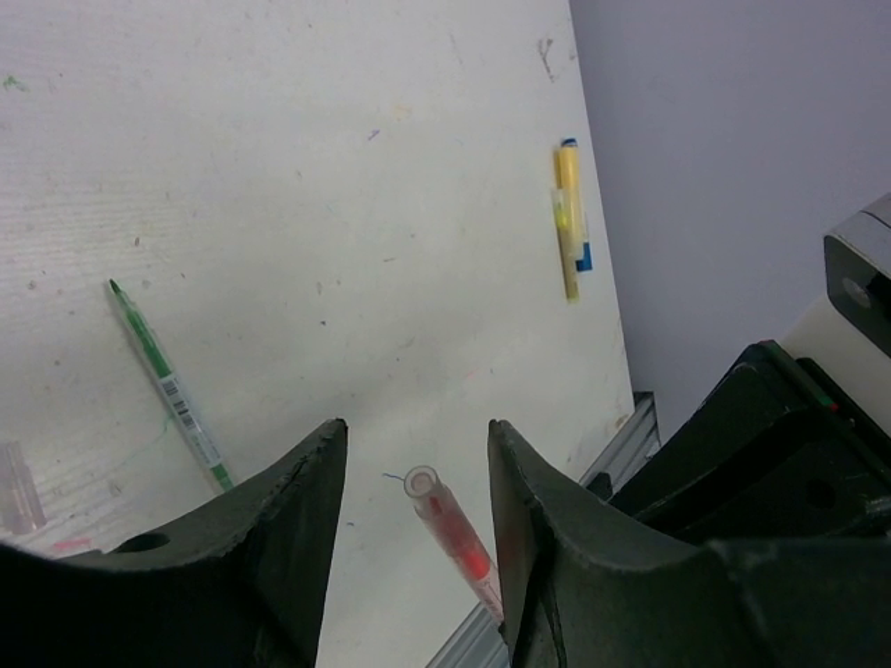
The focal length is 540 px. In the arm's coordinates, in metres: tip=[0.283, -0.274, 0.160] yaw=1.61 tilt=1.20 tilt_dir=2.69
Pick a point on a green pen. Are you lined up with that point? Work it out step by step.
Green pen: pixel (169, 383)
Going straight down, the gripper lands at: (176, 418)
Error right in the image ≈ -0.004 m
Error up in the image ≈ 0.015 m
Image right, in the arm's axes = (cos(yaw), sin(yaw)) = (cos(1.61), sin(1.61)) = (-0.039, 0.999)
Image up, in the arm's axes = (-sin(yaw), cos(yaw)) = (-0.999, -0.039)
Move = error right × image right + error up × image up = -0.004 × (-0.039, 0.999) + 0.015 × (-0.999, -0.039) = (-0.015, -0.005) m
Goal = tip + move = (0.283, -0.274) + (-0.015, -0.005) = (0.268, -0.279) m
Length of the move = √((-0.015)² + (-0.005)²) = 0.016 m
Lined up (within 0.02 m)? 0.016 < 0.02, so yes
